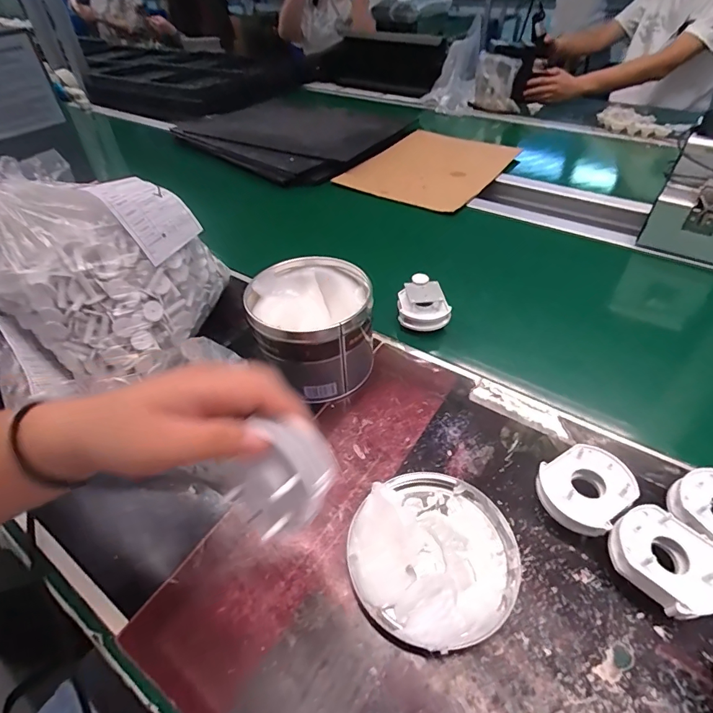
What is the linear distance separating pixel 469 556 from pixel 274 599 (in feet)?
0.503

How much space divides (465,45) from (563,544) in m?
1.345

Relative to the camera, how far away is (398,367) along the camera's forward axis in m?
0.490

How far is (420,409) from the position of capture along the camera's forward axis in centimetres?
44.0

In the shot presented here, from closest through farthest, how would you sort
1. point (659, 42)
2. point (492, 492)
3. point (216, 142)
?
point (492, 492)
point (216, 142)
point (659, 42)

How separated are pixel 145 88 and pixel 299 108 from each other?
2.102 feet

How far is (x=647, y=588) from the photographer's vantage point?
0.953 feet

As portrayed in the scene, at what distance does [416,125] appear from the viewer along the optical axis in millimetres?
1088

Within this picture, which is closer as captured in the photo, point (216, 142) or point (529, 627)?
point (529, 627)

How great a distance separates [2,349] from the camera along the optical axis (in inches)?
17.00

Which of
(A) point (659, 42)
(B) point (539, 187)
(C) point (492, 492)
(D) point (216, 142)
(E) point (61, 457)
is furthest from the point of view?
(A) point (659, 42)

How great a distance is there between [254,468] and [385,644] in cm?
16.7

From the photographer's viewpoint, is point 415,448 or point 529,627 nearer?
point 529,627

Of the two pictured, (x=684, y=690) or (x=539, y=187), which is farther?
(x=539, y=187)

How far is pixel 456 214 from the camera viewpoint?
31.29 inches

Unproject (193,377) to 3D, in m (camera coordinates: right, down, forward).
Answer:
(-0.088, 0.012, 0.228)

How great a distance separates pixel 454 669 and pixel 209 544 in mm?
205

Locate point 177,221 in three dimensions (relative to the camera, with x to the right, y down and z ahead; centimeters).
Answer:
(-18.7, -14.1, 43.8)

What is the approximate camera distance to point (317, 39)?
194.2 centimetres

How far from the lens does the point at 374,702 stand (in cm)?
27.1

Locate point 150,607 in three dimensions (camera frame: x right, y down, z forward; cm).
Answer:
(-15.3, 18.7, 31.3)

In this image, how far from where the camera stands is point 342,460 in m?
0.399

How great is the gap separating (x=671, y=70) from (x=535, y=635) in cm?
166.6
